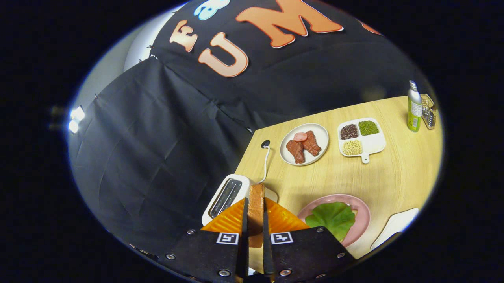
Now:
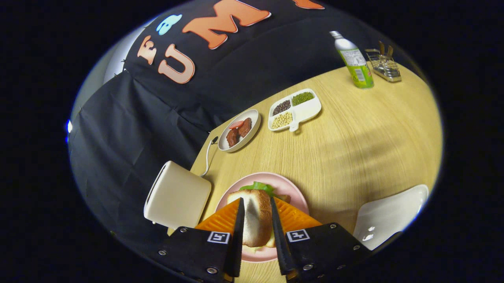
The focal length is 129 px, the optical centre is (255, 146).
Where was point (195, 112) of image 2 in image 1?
[236, 106]
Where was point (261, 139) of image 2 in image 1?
[331, 160]
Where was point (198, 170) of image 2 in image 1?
[249, 173]
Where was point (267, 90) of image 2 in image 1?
[323, 100]
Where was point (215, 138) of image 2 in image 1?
[266, 142]
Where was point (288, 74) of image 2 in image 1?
[347, 90]
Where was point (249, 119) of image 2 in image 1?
[311, 133]
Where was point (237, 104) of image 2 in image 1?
[287, 107]
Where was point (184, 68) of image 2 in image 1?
[233, 61]
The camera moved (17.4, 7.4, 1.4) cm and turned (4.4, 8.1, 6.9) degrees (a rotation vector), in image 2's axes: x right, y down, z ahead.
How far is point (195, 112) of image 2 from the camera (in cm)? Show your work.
Match in image 1: (236, 106)
Lens distortion: too large to triangulate
Depth ≈ 95.7 cm
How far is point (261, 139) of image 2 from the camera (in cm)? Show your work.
Match in image 1: (331, 160)
Lens distortion: too large to triangulate
Depth ≈ 36.5 cm
